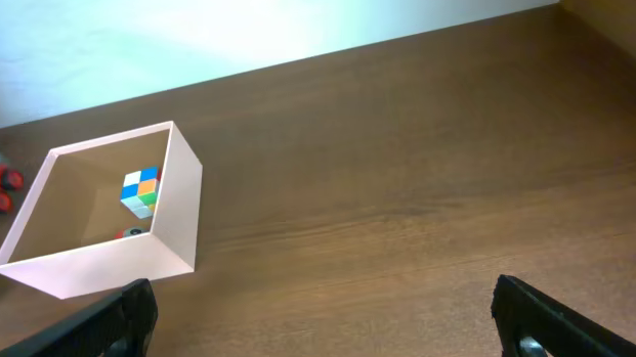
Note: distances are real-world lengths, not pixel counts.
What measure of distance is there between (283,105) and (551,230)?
1.481 feet

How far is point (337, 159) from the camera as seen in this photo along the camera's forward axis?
0.51 m

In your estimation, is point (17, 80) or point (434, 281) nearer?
point (434, 281)

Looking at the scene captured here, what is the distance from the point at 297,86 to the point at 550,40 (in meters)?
0.48

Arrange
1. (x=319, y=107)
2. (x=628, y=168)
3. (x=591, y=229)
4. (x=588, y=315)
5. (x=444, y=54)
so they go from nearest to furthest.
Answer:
(x=588, y=315)
(x=591, y=229)
(x=628, y=168)
(x=319, y=107)
(x=444, y=54)

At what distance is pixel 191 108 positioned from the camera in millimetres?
655

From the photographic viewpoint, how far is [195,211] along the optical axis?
0.47 meters

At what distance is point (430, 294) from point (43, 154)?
0.73 meters

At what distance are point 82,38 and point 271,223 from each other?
0.52 metres

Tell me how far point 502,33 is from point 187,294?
72.2 centimetres

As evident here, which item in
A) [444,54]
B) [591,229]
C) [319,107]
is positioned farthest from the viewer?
[444,54]

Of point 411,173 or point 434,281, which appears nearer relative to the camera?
point 434,281

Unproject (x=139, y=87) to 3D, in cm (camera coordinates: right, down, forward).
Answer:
(-38.3, -19.6, 70.5)

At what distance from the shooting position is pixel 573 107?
19.77 inches

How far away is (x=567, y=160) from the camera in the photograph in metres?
0.45

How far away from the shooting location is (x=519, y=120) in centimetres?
50.4

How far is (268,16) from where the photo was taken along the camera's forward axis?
24.74 inches

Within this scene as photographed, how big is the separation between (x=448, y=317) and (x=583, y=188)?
0.25 meters

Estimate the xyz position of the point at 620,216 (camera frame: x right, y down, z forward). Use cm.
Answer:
(35.3, 4.4, 38.8)

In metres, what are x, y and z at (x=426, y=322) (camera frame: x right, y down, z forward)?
(0.114, 0.152, 0.351)

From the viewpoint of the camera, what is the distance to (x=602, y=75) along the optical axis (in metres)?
0.54

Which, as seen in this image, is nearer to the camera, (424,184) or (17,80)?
(424,184)

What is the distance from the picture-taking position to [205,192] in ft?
1.68
